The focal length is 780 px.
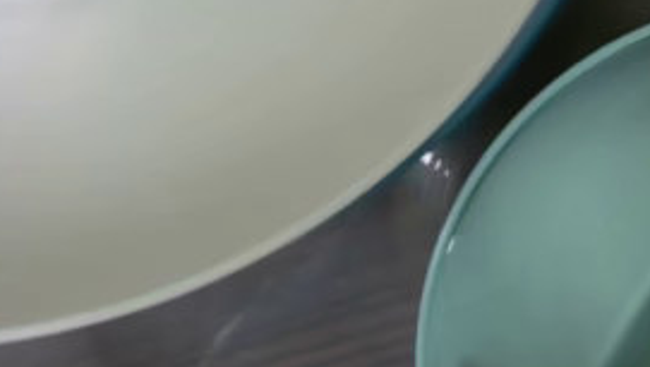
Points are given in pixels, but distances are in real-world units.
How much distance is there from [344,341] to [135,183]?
0.077m

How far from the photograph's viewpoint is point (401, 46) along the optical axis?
4.97 inches

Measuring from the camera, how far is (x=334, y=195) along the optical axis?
11.8 centimetres

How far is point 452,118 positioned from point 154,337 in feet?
0.352

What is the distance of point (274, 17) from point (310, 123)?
26mm

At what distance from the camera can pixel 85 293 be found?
121mm

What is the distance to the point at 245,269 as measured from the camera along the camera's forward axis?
0.188m

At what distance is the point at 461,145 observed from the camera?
0.177 metres

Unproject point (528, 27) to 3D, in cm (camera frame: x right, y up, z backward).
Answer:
(3.1, 2.4, -11.6)

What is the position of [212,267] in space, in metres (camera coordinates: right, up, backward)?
(-0.016, -0.012, -0.118)

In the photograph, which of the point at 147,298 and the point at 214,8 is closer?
the point at 147,298

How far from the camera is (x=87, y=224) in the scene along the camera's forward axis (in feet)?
0.432

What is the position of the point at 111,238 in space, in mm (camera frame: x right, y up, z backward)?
(-32, -9, -128)

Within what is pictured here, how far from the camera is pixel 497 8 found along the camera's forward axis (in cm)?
11.8

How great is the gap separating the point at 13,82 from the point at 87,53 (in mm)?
14

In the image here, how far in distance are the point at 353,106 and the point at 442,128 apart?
0.016 meters

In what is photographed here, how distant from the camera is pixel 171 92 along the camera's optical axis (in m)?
0.144

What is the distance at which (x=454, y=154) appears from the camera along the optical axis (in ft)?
0.583

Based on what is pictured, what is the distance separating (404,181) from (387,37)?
5.8 cm
